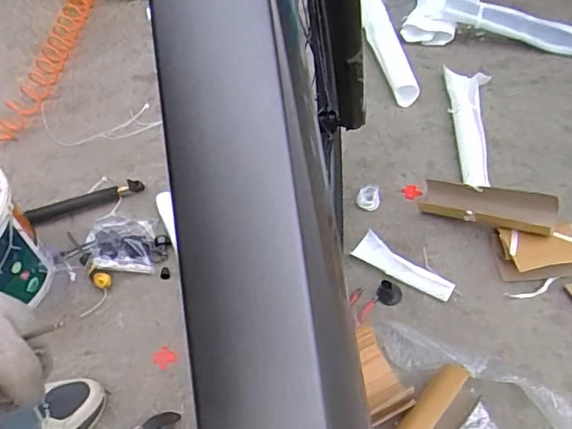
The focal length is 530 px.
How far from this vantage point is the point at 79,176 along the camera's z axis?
1249mm

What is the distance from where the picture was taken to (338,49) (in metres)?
0.58

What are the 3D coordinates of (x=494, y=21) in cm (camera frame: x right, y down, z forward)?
(53.9, -50.0, 135.7)

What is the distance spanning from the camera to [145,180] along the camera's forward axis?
1207 millimetres

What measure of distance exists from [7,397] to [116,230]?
0.74 m

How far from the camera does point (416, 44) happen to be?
1420 millimetres

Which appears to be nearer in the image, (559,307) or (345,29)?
(345,29)

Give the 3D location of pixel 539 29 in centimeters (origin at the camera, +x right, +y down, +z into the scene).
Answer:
(65.4, -47.8, 135.1)

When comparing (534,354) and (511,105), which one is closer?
(534,354)

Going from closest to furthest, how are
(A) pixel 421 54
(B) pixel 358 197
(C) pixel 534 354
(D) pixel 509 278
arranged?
(C) pixel 534 354, (D) pixel 509 278, (B) pixel 358 197, (A) pixel 421 54

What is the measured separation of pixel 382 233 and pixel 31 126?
96.1cm

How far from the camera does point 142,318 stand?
101.3cm

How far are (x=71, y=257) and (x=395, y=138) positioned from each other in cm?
76.6

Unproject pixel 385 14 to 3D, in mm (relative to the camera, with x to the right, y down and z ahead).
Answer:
(271, -543, 1425)

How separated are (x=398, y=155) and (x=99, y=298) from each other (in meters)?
0.72

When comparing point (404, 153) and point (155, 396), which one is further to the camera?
point (404, 153)

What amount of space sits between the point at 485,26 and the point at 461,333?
2.813 ft

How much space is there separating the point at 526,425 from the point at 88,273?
0.84m

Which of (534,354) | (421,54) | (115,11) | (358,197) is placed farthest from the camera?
(115,11)

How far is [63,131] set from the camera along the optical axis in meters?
1.37

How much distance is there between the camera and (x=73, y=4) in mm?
1652

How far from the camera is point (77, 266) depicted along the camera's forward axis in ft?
3.53

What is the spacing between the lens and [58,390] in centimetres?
85.5
